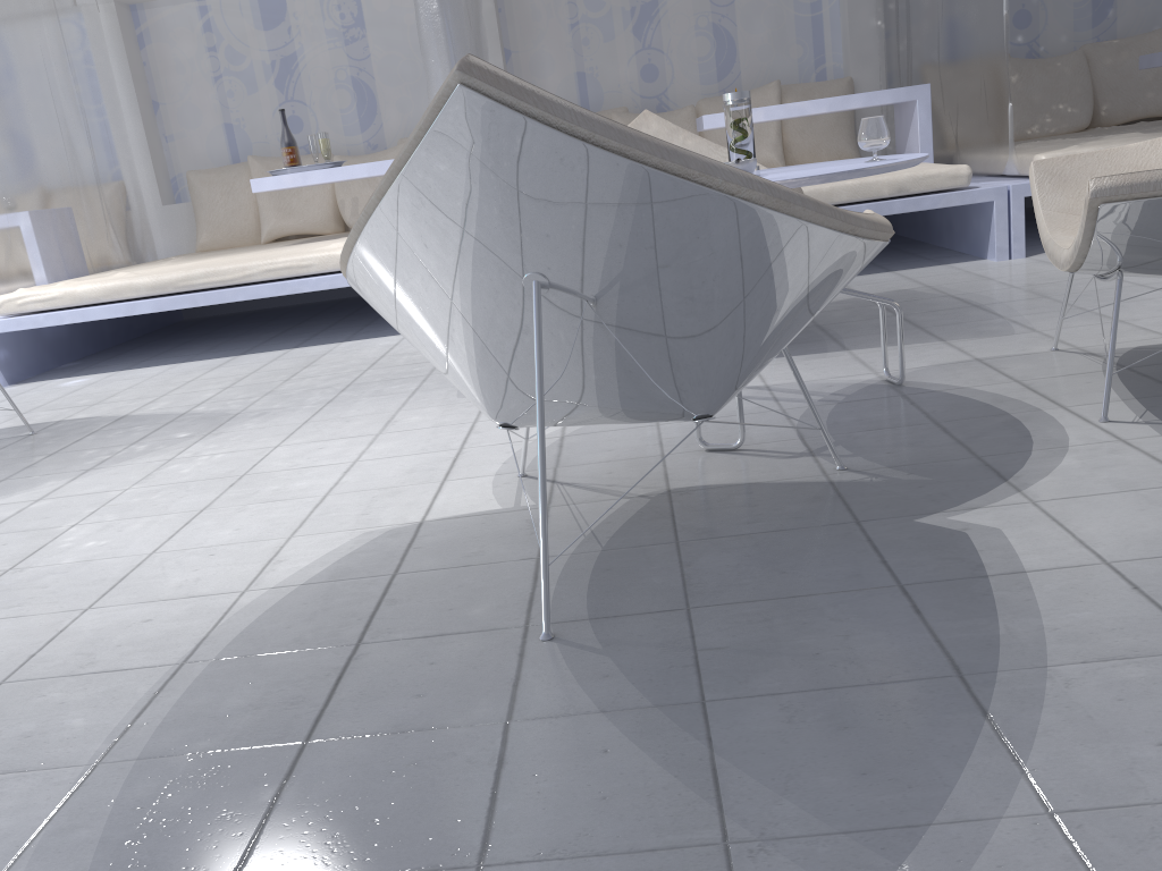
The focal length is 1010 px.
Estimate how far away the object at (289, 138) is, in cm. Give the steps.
Edge pixels: (282, 108), (293, 167)
Actual span ≈ 30.0 cm
Span in the image = √((293 − 282)² + (167 − 108)²) = 60 px
Distance from the camera = focal length × actual span / span in the image = 1010 × 30.0 / 60 = 505.0 cm
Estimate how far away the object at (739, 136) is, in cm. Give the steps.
Edge pixels: (737, 91), (744, 169)
Actual span ≈ 17.9 cm
Span in the image = √((744 − 737)² + (169 − 91)²) = 78 px
Distance from the camera = focal length × actual span / span in the image = 1010 × 17.9 / 78 = 231.8 cm
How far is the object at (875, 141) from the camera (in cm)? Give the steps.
Edge pixels: (873, 116), (873, 161)
Actual span ≈ 9.6 cm
Span in the image = 161 − 116 = 45 px
Distance from the camera = focal length × actual span / span in the image = 1010 × 9.6 / 45 = 215.5 cm
